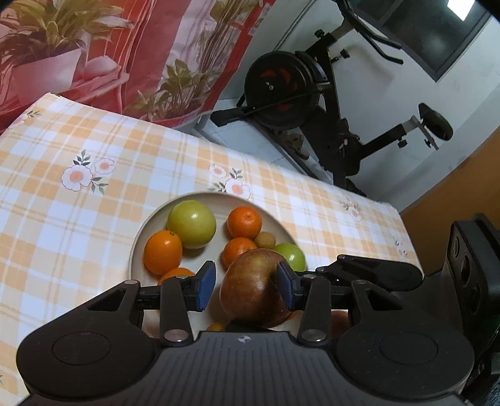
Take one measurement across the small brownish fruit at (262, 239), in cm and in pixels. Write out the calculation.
Actual span ≈ 2.4 cm
Endpoints: (254, 238), (276, 241)
Apparent span = √((276 - 254)² + (241 - 238)²) = 22 px
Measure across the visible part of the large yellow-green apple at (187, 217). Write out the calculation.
Actual span ≈ 4.8 cm
Endpoints: (176, 204), (208, 242)
Apparent span = √((208 - 176)² + (242 - 204)²) = 50 px
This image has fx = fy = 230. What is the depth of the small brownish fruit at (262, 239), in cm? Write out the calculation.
Distance from the camera = focal length × actual span / apparent span = 230 × 2.4 / 22 = 25.1 cm
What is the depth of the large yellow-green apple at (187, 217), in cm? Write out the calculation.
Distance from the camera = focal length × actual span / apparent span = 230 × 4.8 / 50 = 22.1 cm
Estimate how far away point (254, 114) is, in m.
1.350
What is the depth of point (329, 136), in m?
1.141
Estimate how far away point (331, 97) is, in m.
1.041
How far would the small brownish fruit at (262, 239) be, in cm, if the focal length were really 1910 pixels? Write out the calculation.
Distance from the camera = focal length × actual span / apparent span = 1910 × 2.4 / 22 = 208.4 cm
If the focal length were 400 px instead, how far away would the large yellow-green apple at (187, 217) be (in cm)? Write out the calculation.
Distance from the camera = focal length × actual span / apparent span = 400 × 4.8 / 50 = 38.4 cm
